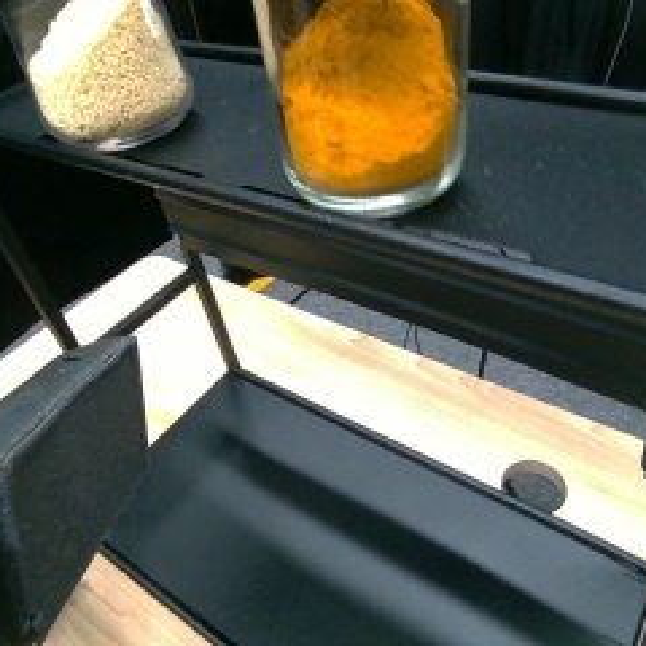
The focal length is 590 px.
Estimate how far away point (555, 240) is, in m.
0.164
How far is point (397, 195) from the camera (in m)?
0.173
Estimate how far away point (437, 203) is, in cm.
18.5
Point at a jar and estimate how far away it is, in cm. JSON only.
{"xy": [367, 57], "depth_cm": 14.9}
